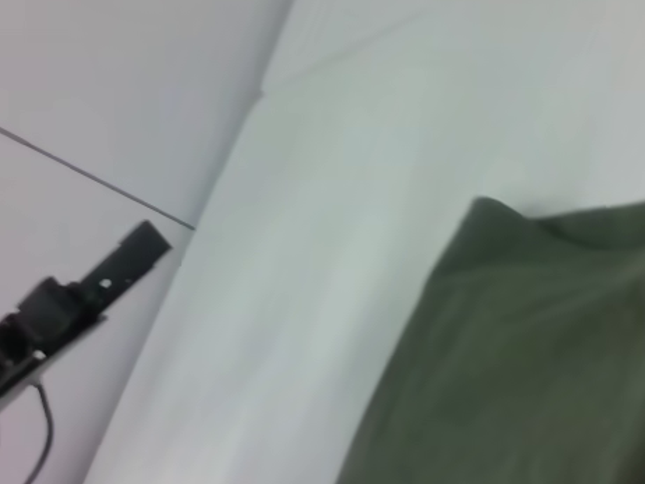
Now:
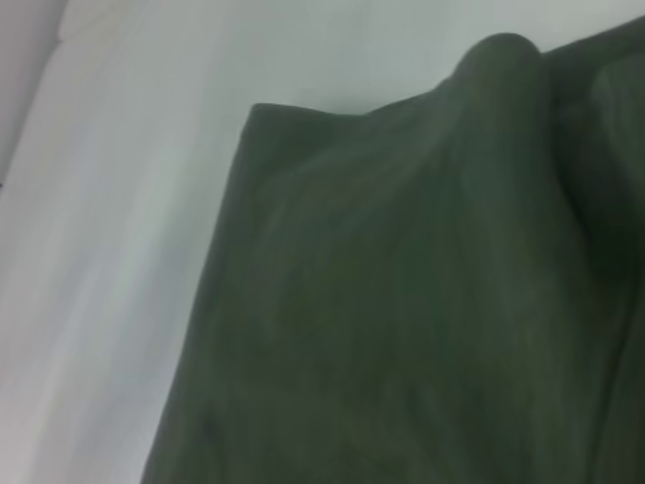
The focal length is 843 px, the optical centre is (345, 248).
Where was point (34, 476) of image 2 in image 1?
out of view
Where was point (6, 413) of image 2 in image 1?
[187, 464]
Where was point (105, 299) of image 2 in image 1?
[301, 364]
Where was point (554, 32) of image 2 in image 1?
out of view
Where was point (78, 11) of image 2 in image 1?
[282, 64]
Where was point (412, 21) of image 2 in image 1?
out of view
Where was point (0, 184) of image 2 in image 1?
[191, 226]
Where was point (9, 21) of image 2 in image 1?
[215, 70]
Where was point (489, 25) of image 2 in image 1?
out of view
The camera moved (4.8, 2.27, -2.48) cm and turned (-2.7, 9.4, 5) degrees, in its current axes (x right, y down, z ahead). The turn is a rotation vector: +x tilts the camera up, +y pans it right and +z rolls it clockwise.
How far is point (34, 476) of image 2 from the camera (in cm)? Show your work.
Same point in image 1: out of view, so can't triangulate
Depth by eye ~ 56.4 cm
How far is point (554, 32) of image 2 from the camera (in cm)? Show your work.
Same point in image 1: out of view, so can't triangulate
Depth by eye ~ 32.1 cm
